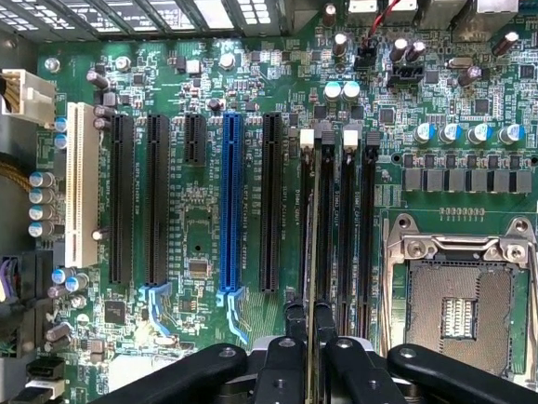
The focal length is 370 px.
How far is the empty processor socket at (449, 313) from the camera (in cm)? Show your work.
True size: about 4.7 cm
Edge pixels: (409, 309), (507, 319)
Size in pixels = sqrt((507 - 409)^2 + (319 - 309)^2) = 99 px
Distance from the camera = focal length * true size / size in pixels = 370 * 4.7 / 99 = 17.6 cm
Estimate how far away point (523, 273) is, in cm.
17.8
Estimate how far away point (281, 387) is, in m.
0.08
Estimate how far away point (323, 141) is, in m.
0.17
